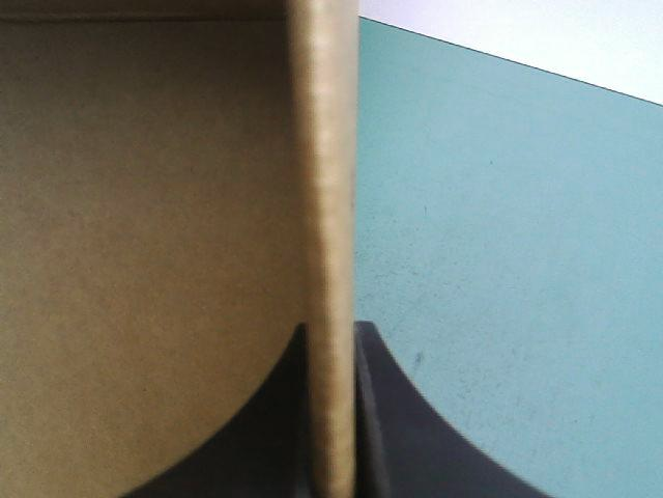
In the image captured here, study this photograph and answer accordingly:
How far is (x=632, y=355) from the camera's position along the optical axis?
444 millimetres

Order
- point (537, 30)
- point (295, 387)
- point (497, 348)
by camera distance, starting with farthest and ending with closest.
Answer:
point (537, 30) → point (497, 348) → point (295, 387)

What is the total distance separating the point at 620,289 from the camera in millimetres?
470

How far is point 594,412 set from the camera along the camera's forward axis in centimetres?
42.5

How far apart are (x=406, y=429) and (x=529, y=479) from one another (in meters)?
0.395

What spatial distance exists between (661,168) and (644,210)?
0.055 metres

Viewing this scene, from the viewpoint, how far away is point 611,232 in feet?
1.619

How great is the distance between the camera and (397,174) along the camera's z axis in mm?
520

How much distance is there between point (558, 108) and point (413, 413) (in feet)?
1.806

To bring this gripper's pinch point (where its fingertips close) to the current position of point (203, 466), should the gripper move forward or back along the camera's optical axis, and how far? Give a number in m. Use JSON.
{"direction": "back", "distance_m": 0.057}

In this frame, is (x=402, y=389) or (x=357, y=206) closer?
(x=402, y=389)

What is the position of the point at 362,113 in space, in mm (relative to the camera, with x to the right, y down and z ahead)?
(35, -120, 553)

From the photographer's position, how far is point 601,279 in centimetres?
47.3

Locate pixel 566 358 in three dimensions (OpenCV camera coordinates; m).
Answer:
(0.203, 0.115, 0.444)

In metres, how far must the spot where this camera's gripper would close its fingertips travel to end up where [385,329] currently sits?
0.340

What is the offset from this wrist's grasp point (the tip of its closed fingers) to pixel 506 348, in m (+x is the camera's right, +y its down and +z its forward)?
(0.151, 0.075, 0.325)

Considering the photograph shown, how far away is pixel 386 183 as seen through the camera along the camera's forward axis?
0.516m

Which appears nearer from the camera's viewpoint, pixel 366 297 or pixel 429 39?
pixel 366 297

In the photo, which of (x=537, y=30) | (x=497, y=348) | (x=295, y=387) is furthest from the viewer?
(x=537, y=30)

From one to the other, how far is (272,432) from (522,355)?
41.7 centimetres

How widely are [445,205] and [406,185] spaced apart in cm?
4.4

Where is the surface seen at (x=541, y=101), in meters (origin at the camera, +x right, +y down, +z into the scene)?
(0.229, -0.134, 0.559)

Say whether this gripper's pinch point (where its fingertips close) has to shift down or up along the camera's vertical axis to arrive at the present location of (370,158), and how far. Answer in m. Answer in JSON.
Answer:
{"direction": "up", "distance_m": 0.101}

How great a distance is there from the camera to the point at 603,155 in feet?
1.740

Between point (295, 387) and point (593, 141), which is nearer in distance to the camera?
point (295, 387)

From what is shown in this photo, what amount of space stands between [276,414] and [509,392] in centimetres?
40.1

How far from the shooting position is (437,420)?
0.081 m
